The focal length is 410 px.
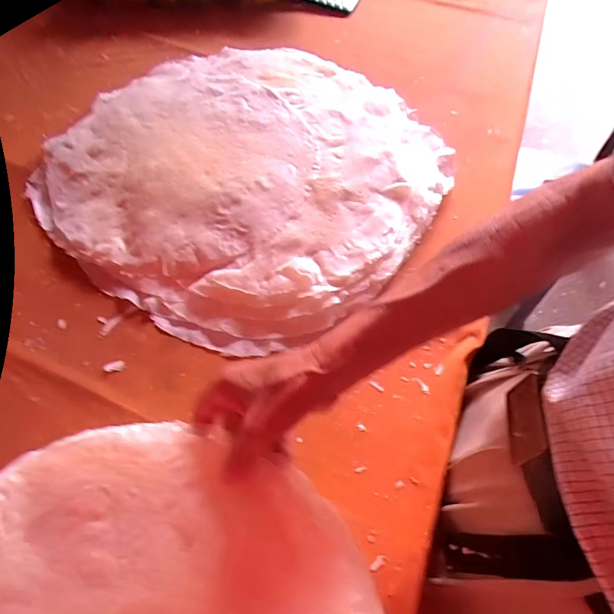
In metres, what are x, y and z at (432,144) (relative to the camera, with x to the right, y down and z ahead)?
(0.192, -0.248, 0.623)

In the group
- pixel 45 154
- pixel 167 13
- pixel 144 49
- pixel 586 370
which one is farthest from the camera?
pixel 167 13

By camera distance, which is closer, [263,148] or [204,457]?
[204,457]

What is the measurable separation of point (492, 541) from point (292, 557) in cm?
16.0

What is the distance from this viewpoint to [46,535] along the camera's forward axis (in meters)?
0.308

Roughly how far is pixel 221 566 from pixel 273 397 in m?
0.132

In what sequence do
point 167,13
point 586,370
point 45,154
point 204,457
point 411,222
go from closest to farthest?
point 586,370, point 204,457, point 411,222, point 45,154, point 167,13

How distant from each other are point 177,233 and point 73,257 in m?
0.137

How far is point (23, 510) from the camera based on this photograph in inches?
12.17

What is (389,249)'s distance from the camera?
1.614 ft

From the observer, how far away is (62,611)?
294 mm

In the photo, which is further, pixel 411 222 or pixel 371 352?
pixel 411 222

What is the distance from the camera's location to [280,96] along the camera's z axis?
63.4 cm

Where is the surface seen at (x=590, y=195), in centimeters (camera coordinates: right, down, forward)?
(19.3, -7.6, 27.6)

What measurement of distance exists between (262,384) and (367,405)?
172 millimetres

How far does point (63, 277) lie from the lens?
510 millimetres

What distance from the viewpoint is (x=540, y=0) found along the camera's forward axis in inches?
37.32

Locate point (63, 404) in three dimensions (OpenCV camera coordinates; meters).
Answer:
(-0.255, 0.102, 0.427)

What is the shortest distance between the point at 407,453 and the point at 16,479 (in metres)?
0.339

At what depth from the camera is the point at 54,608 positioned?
11.59 inches

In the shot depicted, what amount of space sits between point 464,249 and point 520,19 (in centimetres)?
93.6

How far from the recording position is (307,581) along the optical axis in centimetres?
28.6

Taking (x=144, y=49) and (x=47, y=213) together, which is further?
(x=144, y=49)
